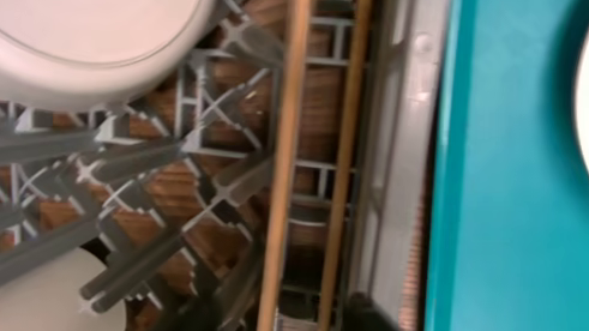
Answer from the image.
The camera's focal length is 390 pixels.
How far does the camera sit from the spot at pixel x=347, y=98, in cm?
About 19.7 centimeters
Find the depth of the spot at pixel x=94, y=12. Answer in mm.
About 126 millimeters
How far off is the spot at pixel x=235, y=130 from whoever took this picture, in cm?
About 21.8 centimeters
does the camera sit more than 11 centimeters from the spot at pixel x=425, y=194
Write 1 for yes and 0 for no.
1
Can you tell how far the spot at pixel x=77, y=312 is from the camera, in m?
About 0.186 meters
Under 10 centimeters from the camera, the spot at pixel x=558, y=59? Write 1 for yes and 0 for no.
0
